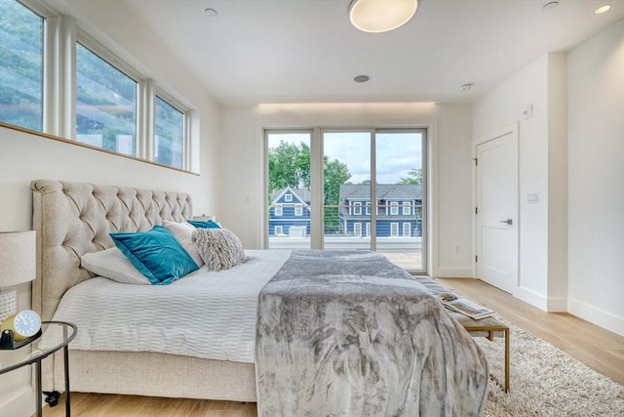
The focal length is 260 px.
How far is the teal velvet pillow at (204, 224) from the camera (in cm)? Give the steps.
Edge pixels: (188, 223), (219, 224)
Actual size ≈ 29.4 cm
Size in pixels = sqrt((219 - 188)^2 + (224 - 223)^2) = 31 px
Depth = focal length * actual size / size in pixels = 260 * 29.4 / 31 = 246.6 cm
